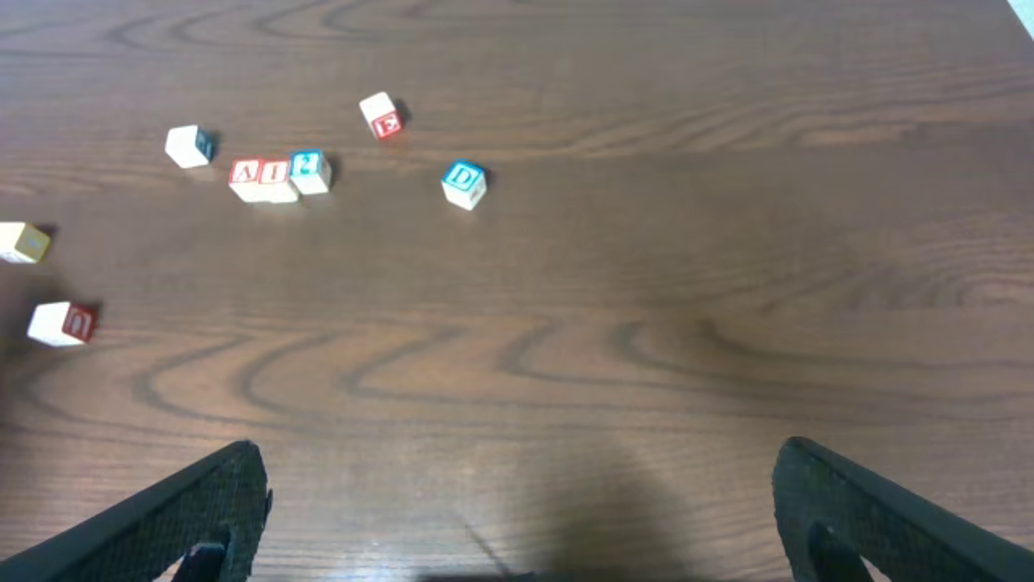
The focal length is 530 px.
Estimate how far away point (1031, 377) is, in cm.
40.6
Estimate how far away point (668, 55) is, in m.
0.58
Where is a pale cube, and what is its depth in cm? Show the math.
Pixel: (311, 167)
Edge pixels: (311, 151), (311, 194)
Size in the image = 194 - 151 = 43 px
Actual size ≈ 4.3 cm
Depth = focal length × actual size / size in the image = 530 × 4.3 / 43 = 53.0 cm
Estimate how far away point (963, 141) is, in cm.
50.2
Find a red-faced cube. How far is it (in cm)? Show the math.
Pixel: (62, 324)
Edge pixels: (57, 346), (68, 302)
Size in the image = √((68 - 57)² + (346 - 302)²) = 45 px
Actual size ≈ 4.2 cm
Depth = focal length × actual size / size in the image = 530 × 4.2 / 45 = 49.5 cm
